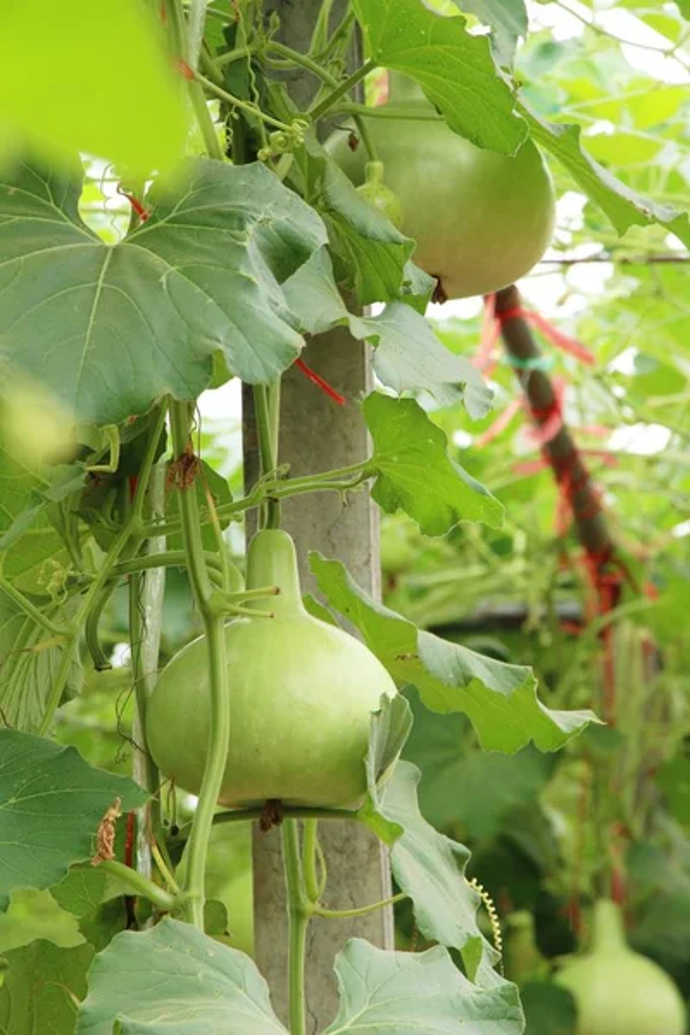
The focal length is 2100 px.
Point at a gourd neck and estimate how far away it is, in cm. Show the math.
Pixel: (275, 571)
Edge pixels: (264, 528), (283, 613)
Apparent size = sqrt((283 - 264)^2 + (613 - 528)^2) = 87 px
Real size: about 6.9 cm
Depth = focal length * real size / apparent size = 2100 * 6.9 / 87 = 166.6 cm
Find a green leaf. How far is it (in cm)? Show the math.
Pixel: (452, 673)
Edge pixels: (311, 566), (566, 742)
Apparent size = sqrt((566 - 311)^2 + (742 - 566)^2) = 310 px
Real size: about 25.7 cm
Depth = focal length * real size / apparent size = 2100 * 25.7 / 310 = 174.1 cm
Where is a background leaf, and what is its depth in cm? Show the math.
Pixel: (430, 871)
Edge pixels: (368, 759), (487, 984)
Apparent size = sqrt((487 - 368)^2 + (984 - 759)^2) = 255 px
Real size: about 19.2 cm
Depth = focal length * real size / apparent size = 2100 * 19.2 / 255 = 158.1 cm
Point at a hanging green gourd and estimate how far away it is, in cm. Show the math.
Pixel: (275, 699)
Edge pixels: (250, 802), (288, 537)
Apparent size = sqrt((288 - 250)^2 + (802 - 537)^2) = 268 px
Real size: about 19.7 cm
Depth = focal length * real size / apparent size = 2100 * 19.7 / 268 = 154.4 cm
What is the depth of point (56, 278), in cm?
137.4
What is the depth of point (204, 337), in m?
1.342
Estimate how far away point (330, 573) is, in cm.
175.0
